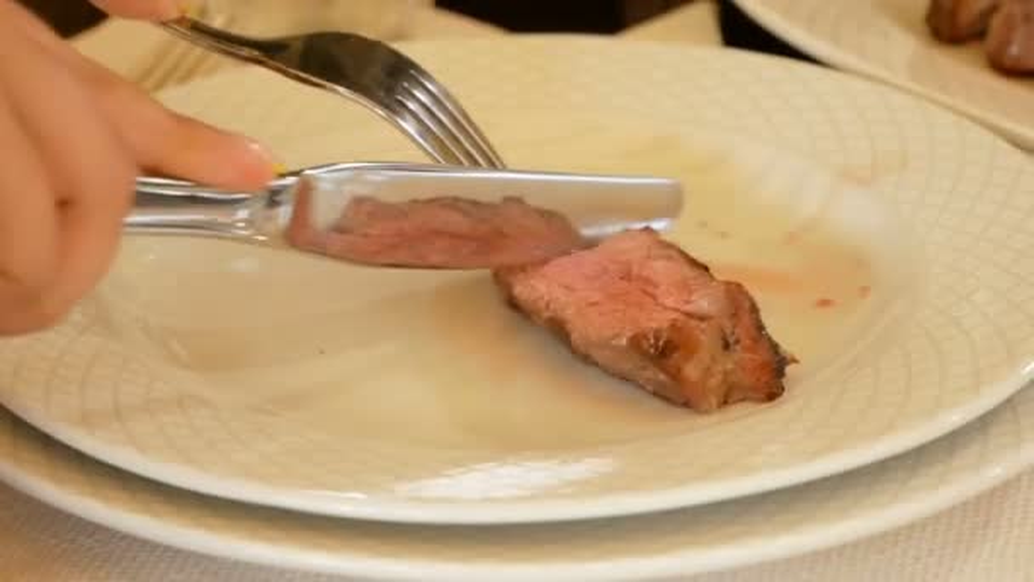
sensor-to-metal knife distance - 564mm
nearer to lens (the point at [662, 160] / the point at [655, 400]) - The point at [655, 400]
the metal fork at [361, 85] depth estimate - 643mm
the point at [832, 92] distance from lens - 687mm
